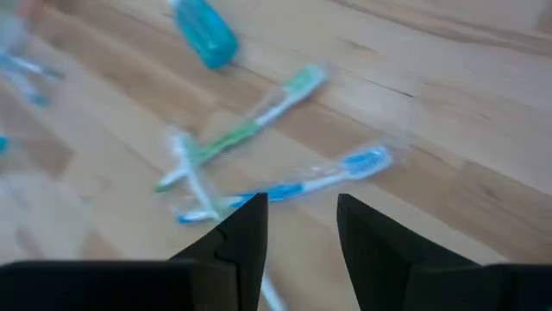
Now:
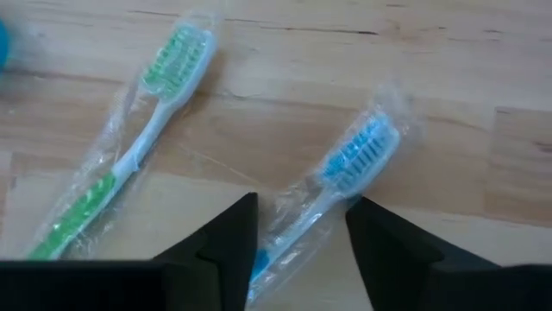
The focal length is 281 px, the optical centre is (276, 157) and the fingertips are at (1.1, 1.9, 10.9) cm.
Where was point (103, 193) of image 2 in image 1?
[249, 130]
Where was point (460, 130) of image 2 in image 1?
[439, 163]
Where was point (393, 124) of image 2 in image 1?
[388, 153]
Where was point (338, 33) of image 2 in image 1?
[392, 90]
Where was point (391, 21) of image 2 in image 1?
[422, 91]
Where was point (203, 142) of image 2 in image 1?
[300, 123]
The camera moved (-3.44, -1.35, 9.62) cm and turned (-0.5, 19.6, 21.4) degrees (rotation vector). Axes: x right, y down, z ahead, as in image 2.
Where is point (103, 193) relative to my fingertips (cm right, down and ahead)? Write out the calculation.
Match in image 1: (249, 130)
Lens distortion: small
With the camera's turn undone = (249, 130) rotated by (0.5, -19.6, -21.4) degrees = (137, 157)
Shift in y = 157 - 193 = -36 px
Pixels from centre = 157 - 157 = 0 px
Depth = (focal length · move down - pixels from centre · move ahead) / shift = (281 · (-1.35) - 0 · 9.62) / (-36) = (-379.35 - 0) / (-36) = -379.35 / (-36) = 10.5 cm
Right of the camera = (x - centre x) · depth / focal length = (103 - 276) · 10.5 / 281 = -6.5 cm
Down from the camera = (y - centre y) · depth / focal length = (193 - 157) · 10.5 / 281 = 1.3 cm
From the fingertips = (right, down, depth) - fingertips = (-6.5, 1.3, 10.5) - (1.1, 1.9, 10.9) = (-7.6, -0.6, -0.4) cm
If I closed now, would that point be between the fingertips? no
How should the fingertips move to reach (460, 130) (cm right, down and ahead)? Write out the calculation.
Match in image 1: (439, 163)
Lens distortion: small
With the camera's turn undone = (439, 163) rotated by (0.5, -19.6, -21.4) degrees = (322, 124)
Shift in x = 322 - 460 = -138 px
Pixels from centre = 322 - 276 = 46 px
Depth = (focal length · move right - pixels from centre · move ahead) / shift = (281 · (-3.44) - 46 · 9.62) / (-138) = (-966.64 - 442.52) / (-138) = -1409.16 / (-138) = 10.2 cm
Right of the camera = (x - centre x) · depth / focal length = (460 - 276) · 10.2 / 281 = 6.7 cm
Down from the camera = (y - centre y) · depth / focal length = (130 - 157) · 10.2 / 281 = -1.0 cm
From the fingertips = (right, down, depth) - fingertips = (6.7, -1.0, 10.2) - (1.1, 1.9, 10.9) = (5.6, -2.9, -0.7) cm
If I closed now, would that point be between the fingertips? no
